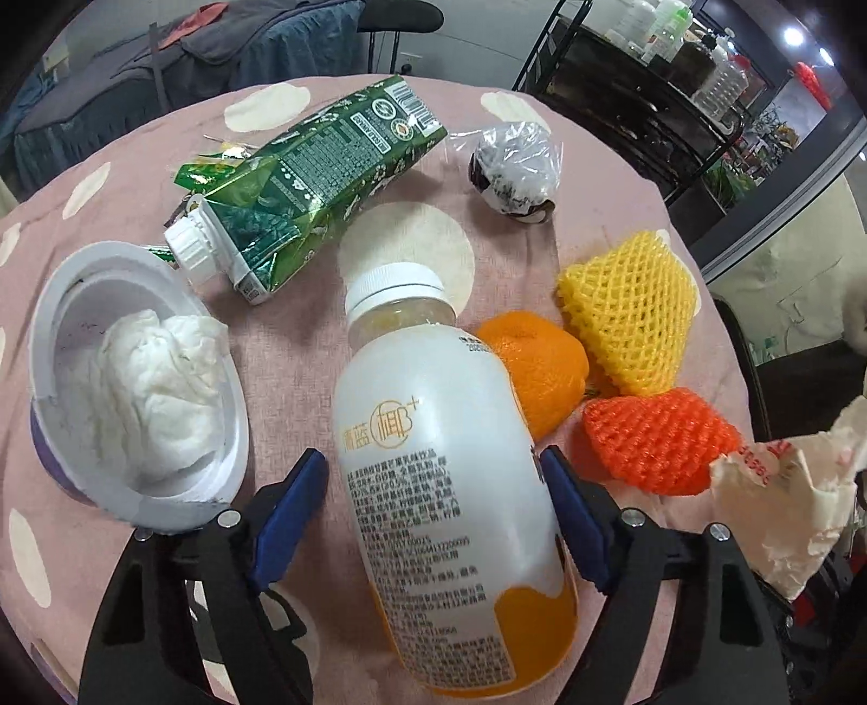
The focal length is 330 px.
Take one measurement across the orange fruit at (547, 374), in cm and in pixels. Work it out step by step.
True size: about 5.4 cm
Edges: (512, 311), (570, 415)
Size in the image = sqrt((570 - 512)^2 + (415 - 311)^2) = 119 px
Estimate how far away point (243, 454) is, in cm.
10.5
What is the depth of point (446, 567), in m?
0.066
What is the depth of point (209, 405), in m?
0.092
